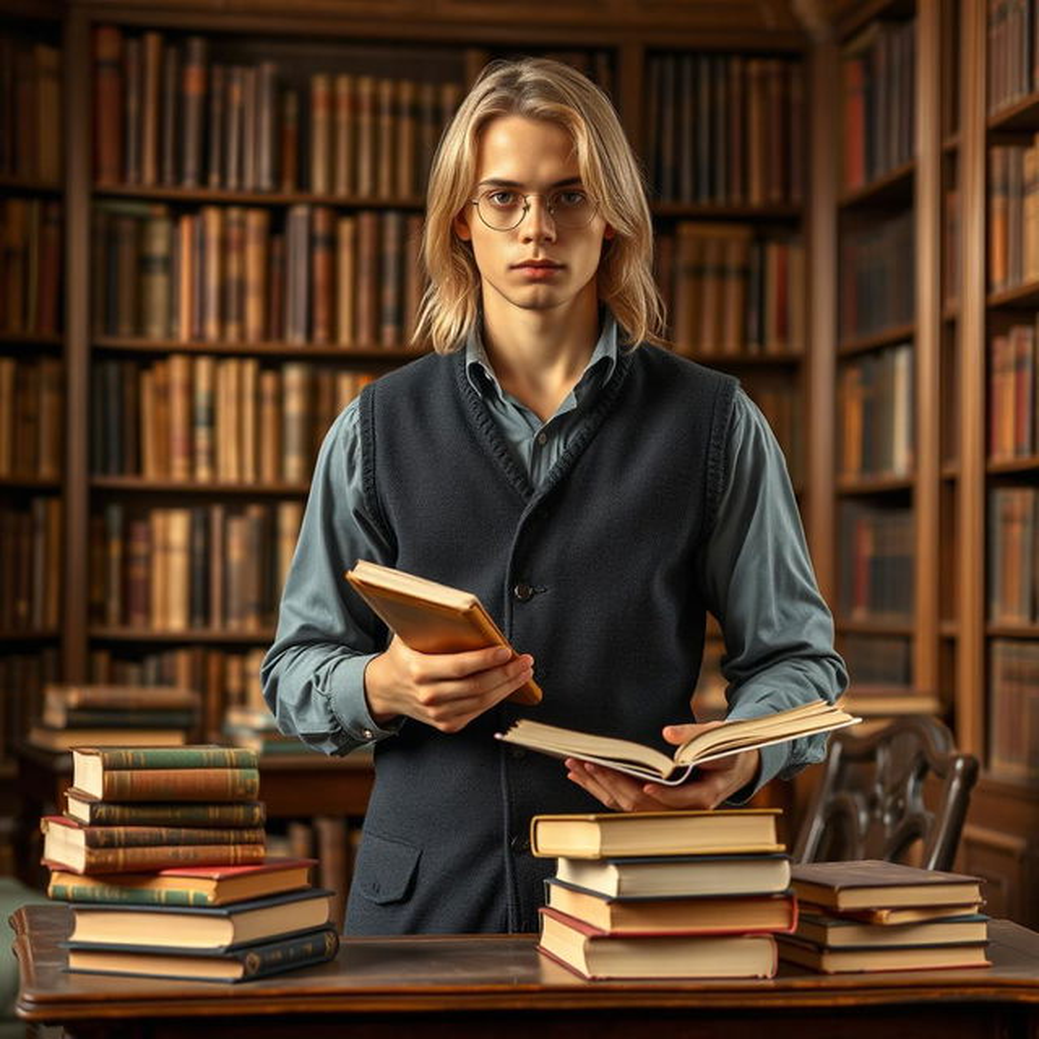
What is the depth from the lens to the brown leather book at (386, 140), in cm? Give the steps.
Edge pixels: (388, 79), (383, 200)
Physical size across the view ≈ 33.4 cm
Size in pixels = sqrt((388 - 383)^2 + (200 - 79)^2) = 121 px
Focal length ≈ 1660 px
Depth = focal length * physical size / size in pixels = 1660 * 33.4 / 121 = 458.2 cm
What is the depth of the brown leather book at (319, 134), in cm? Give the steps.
Edge pixels: (320, 73), (320, 195)
Physical size across the view ≈ 33.3 cm
Size in pixels = 195 - 73 = 122 px
Depth = focal length * physical size / size in pixels = 1660 * 33.3 / 122 = 453.1 cm
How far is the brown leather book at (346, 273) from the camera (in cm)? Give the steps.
Edge pixels: (345, 216), (345, 347)
Physical size across the view ≈ 35.9 cm
Size in pixels = 347 - 216 = 131 px
Depth = focal length * physical size / size in pixels = 1660 * 35.9 / 131 = 454.9 cm
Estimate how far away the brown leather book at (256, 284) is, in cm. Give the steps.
Edge pixels: (257, 210), (254, 344)
Physical size across the view ≈ 36.4 cm
Size in pixels = sqrt((257 - 254)^2 + (344 - 210)^2) = 134 px
Depth = focal length * physical size / size in pixels = 1660 * 36.4 / 134 = 450.9 cm
